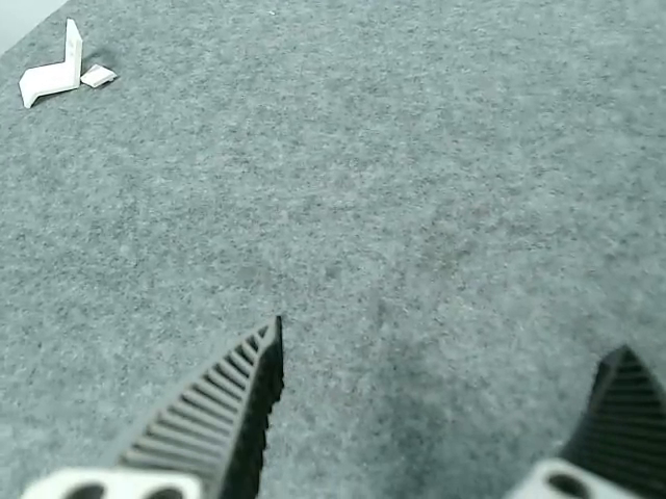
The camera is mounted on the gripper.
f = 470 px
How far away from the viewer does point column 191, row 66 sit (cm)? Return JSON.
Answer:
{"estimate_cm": 32.2}
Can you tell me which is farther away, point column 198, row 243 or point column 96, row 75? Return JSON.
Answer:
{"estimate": "point column 96, row 75"}
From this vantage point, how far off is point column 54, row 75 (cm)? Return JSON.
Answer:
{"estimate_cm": 32.5}
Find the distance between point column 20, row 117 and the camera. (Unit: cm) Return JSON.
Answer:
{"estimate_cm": 31.8}
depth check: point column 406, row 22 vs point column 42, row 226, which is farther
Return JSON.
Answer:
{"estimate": "point column 406, row 22"}
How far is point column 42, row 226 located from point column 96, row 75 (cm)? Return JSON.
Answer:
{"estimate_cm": 12.8}
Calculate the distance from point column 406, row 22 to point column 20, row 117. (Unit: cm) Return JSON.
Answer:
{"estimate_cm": 26.9}
